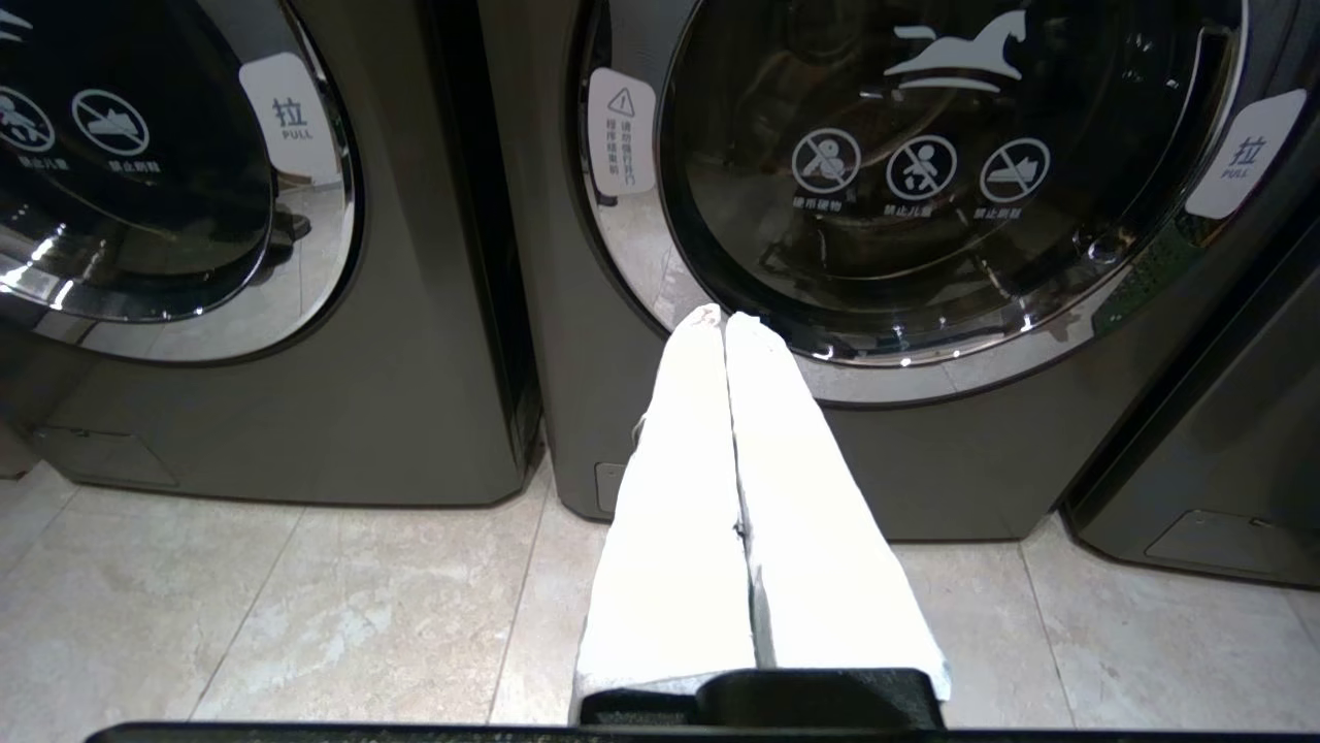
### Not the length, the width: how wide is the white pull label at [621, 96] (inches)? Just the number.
2.0

